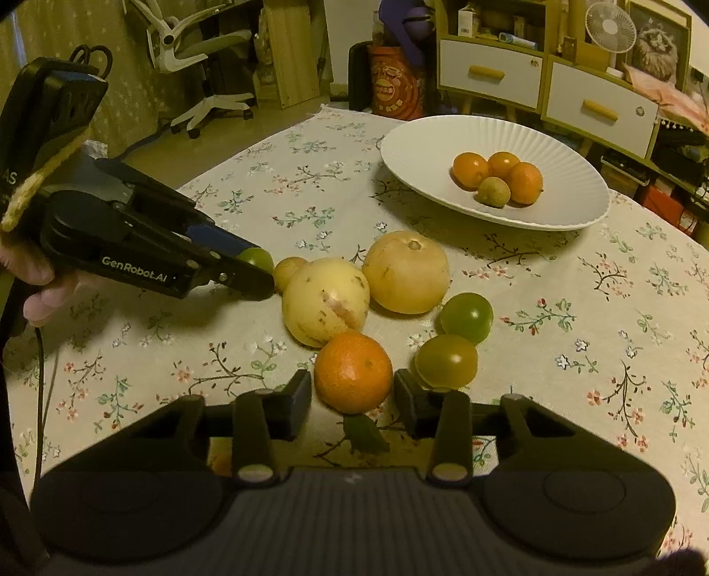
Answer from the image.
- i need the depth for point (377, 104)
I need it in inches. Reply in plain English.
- Depth: 49.0 inches.
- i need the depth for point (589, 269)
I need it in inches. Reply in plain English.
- Depth: 8.1 inches.
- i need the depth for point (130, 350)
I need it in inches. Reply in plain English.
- Depth: 7.6 inches.
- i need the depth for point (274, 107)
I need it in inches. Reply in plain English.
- Depth: 62.9 inches.
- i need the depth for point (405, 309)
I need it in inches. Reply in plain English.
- Depth: 7.2 inches.
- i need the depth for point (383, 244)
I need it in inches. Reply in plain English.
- Depth: 7.3 inches.
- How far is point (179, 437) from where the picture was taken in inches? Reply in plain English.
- It's about 2.6 inches away.
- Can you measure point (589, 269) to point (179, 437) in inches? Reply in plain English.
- Approximately 10.7 inches.
